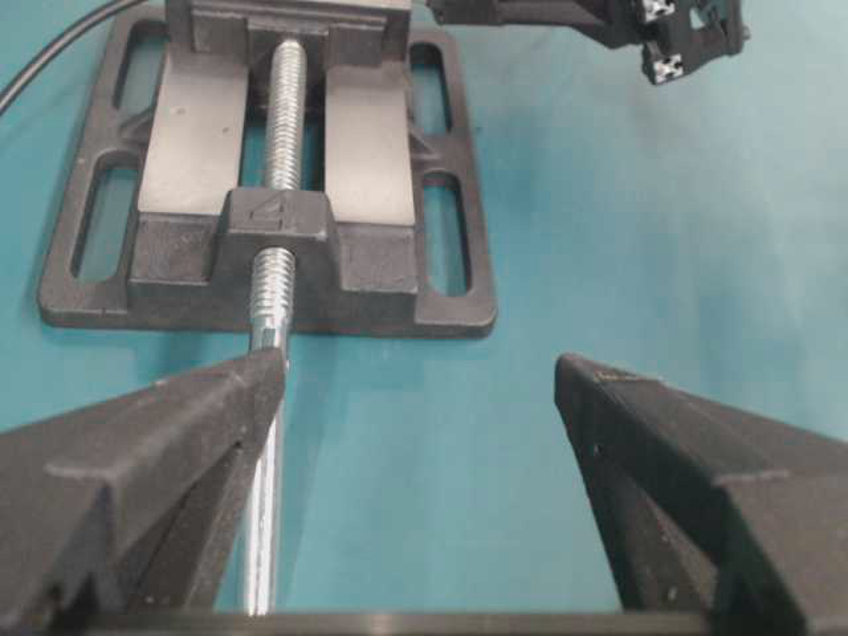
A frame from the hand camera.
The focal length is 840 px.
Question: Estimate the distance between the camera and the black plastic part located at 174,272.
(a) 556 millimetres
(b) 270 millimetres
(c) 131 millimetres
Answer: (b)

